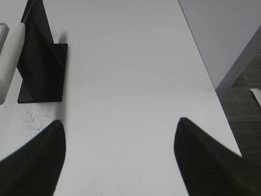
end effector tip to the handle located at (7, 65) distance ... 198 mm
